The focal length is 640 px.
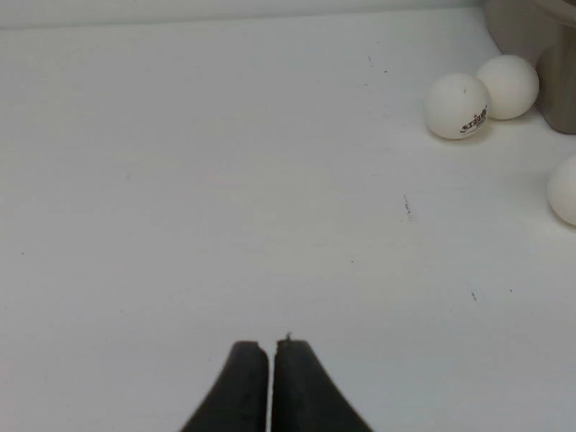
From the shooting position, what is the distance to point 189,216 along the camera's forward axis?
360 millimetres

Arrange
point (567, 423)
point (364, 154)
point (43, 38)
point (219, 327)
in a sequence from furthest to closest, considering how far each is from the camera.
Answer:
point (43, 38) → point (364, 154) → point (219, 327) → point (567, 423)

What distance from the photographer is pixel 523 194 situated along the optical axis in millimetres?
375

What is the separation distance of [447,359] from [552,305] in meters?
0.063

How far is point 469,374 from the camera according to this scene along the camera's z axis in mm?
282

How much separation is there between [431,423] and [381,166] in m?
0.174

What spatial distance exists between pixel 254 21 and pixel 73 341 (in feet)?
1.146

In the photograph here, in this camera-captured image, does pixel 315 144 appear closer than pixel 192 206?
No

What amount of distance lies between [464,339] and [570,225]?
10.6cm

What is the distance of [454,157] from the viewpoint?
0.402 metres

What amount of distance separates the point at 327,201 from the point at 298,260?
0.052m

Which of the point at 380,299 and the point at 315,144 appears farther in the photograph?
the point at 315,144

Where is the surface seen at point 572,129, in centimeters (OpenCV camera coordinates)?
(17.7, -5.4, 41.4)

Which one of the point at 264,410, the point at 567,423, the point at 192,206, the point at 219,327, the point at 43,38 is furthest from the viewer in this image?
the point at 43,38

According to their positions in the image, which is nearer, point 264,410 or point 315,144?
point 264,410

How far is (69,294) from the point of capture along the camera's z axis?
0.314 m

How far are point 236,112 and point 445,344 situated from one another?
0.224m

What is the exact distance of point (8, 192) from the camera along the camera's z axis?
1.233 ft

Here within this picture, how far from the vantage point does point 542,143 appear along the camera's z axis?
412 mm

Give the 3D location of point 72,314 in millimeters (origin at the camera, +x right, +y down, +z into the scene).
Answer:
(-104, 48, 306)

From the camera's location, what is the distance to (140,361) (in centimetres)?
28.5

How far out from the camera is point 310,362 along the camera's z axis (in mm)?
105

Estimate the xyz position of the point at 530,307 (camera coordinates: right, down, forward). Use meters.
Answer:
(0.114, 0.043, 0.311)
